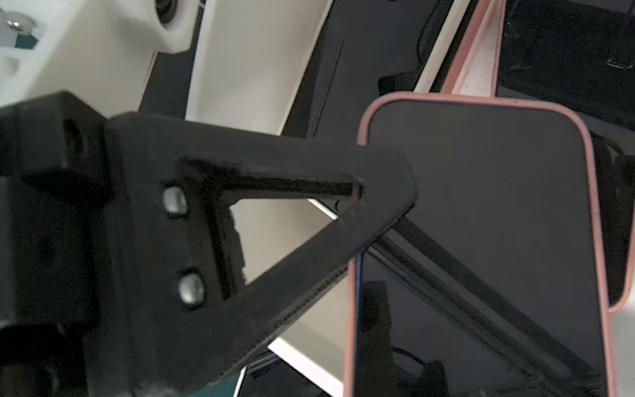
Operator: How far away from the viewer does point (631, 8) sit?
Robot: 0.186 m.
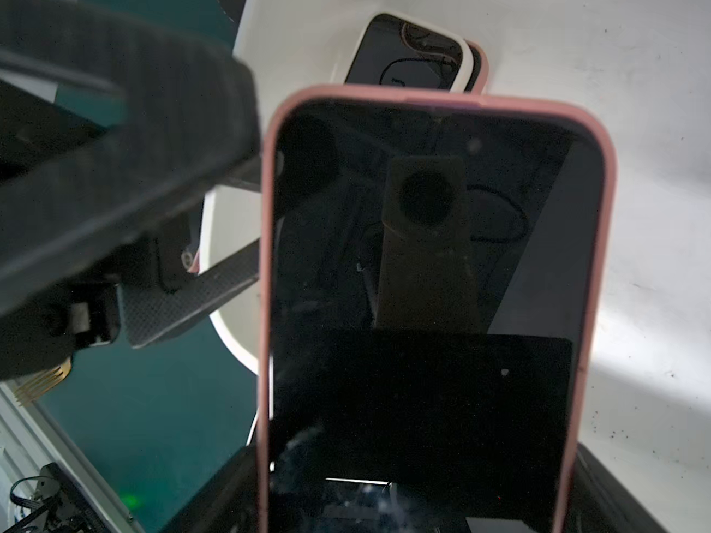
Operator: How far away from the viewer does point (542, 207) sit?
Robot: 0.070 m.
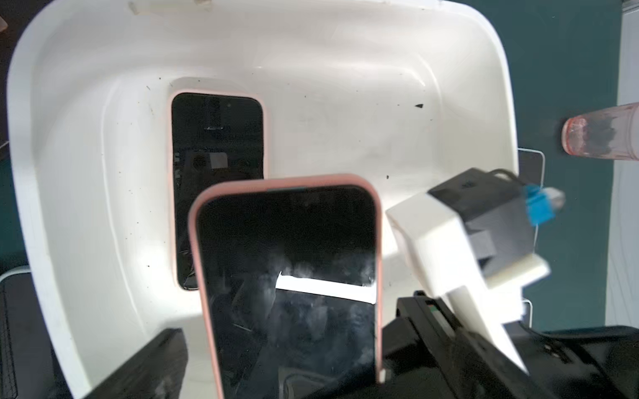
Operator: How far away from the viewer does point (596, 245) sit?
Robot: 0.491 m.
